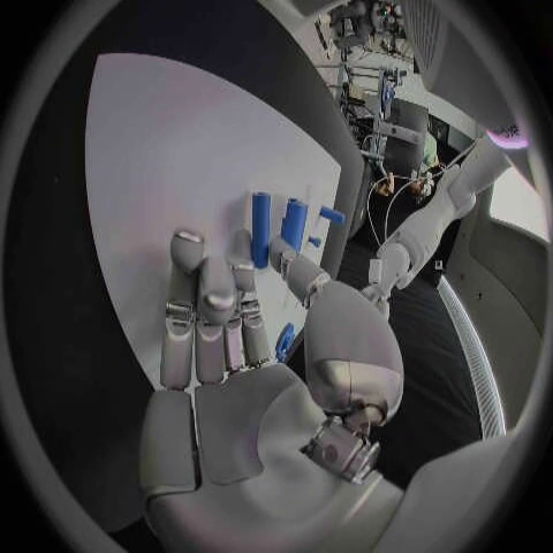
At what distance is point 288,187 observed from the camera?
0.164 meters

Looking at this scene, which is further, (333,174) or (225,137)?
(333,174)

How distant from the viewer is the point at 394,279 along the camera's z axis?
31.8cm

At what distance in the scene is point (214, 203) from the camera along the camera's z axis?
0.338 feet

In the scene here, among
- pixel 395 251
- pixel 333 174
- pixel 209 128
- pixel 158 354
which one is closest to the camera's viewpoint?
pixel 209 128

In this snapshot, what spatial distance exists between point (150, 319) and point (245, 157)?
0.122m

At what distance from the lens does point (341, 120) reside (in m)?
0.229

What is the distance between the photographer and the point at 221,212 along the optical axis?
0.363 feet

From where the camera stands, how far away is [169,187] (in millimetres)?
74

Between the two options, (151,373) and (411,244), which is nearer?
(151,373)

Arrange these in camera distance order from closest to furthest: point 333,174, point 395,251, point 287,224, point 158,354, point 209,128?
point 209,128
point 158,354
point 287,224
point 333,174
point 395,251

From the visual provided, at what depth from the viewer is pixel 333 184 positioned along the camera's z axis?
279mm

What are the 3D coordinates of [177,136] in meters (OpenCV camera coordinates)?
(-0.055, -0.065, 0.066)

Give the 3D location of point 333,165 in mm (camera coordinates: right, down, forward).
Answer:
(115, -169, 253)

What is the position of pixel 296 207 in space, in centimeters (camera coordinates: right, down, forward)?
(2.3, -5.3, 14.4)

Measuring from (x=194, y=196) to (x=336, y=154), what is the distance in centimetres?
29.0

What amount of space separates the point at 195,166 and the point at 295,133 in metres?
0.119

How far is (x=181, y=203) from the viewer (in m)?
0.083

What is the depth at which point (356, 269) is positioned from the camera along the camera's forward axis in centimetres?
173.8

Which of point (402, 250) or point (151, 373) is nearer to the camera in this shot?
point (151, 373)

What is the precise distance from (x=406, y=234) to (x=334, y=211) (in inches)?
10.55

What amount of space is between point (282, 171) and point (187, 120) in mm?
103

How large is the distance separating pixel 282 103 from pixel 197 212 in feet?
0.392
